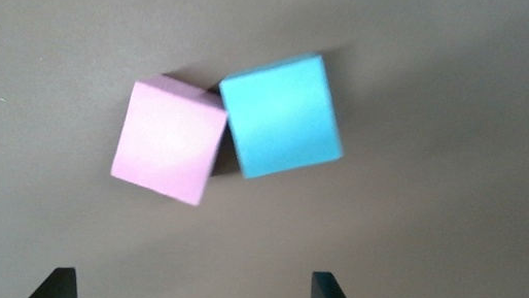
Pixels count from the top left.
Prompt: Scanning the image like a line of English text, which would you come to first, the pink block near (176, 121) or the blue block near (279, 103)?
Response: The pink block.

Prompt: To get the pink block near (176, 121) out of the picture by the longest sideways route, do I slide it left or right?
Response: Right.

